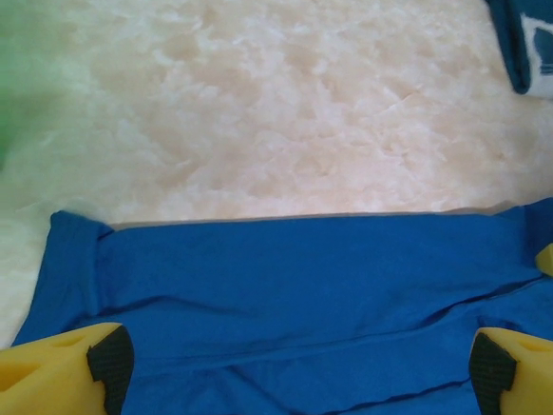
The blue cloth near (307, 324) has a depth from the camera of 33 cm.
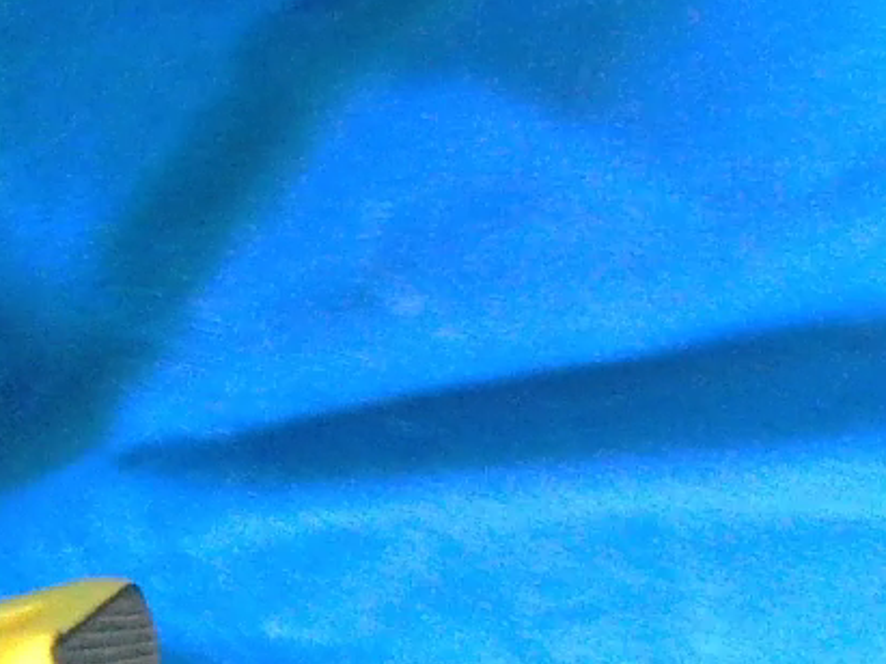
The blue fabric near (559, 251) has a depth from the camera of 13 cm.
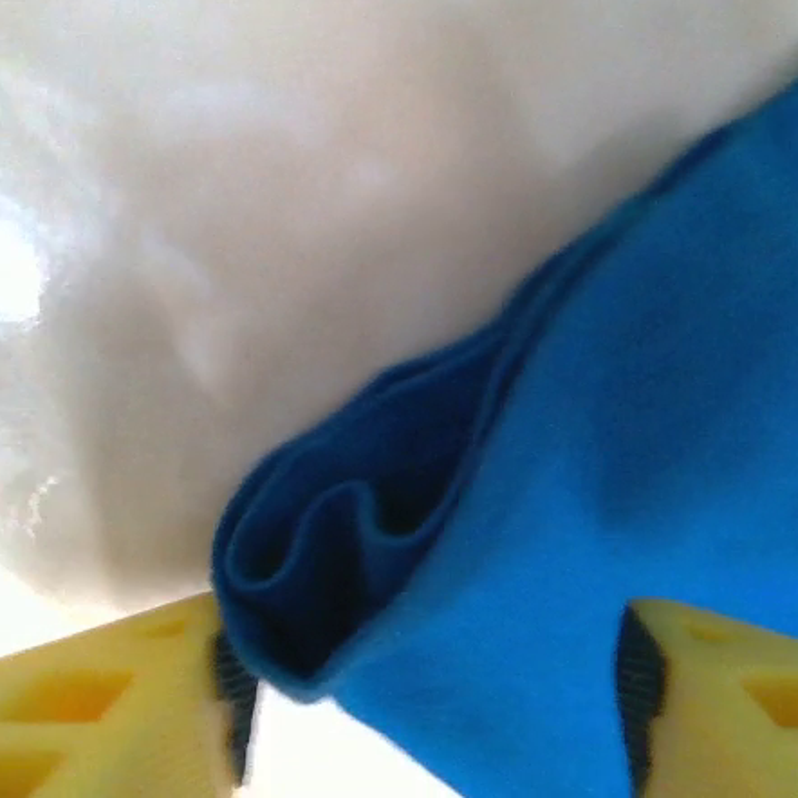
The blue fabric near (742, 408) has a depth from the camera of 10 cm.
